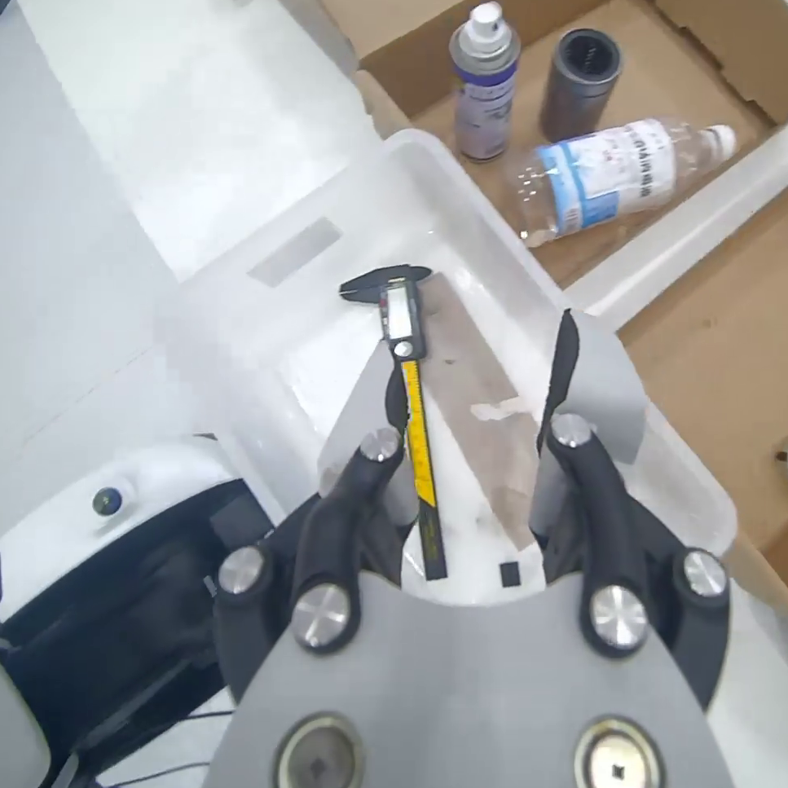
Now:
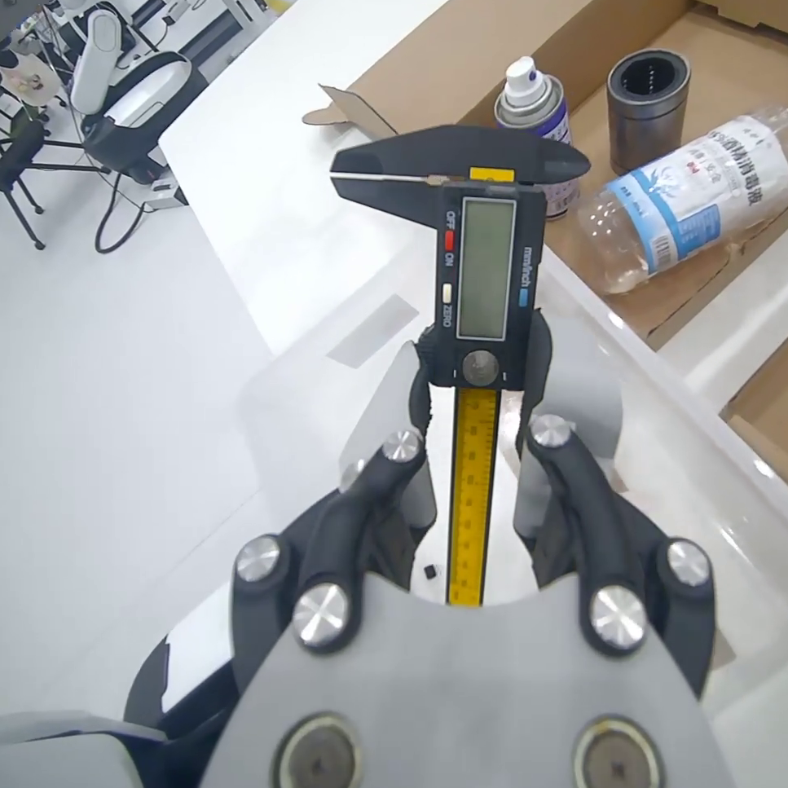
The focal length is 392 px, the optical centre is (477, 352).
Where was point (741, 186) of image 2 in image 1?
[639, 181]
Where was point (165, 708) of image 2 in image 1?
[2, 617]
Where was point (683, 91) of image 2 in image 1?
[614, 80]
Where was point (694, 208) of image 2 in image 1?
[601, 190]
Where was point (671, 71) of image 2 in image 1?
[608, 58]
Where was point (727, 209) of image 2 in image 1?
[624, 197]
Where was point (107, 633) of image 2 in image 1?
out of view
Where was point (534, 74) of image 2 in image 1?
[498, 25]
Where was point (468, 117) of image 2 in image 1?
[418, 35]
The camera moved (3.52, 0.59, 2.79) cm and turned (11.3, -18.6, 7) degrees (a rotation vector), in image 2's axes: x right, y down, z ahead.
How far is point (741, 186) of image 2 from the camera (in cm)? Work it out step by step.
Match in image 1: (639, 181)
Lens distortion: too large to triangulate
Depth by eye: about 21.1 cm
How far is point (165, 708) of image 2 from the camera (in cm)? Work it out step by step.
Match in image 1: (2, 617)
Lens distortion: too large to triangulate
Depth by eye: about 65.4 cm
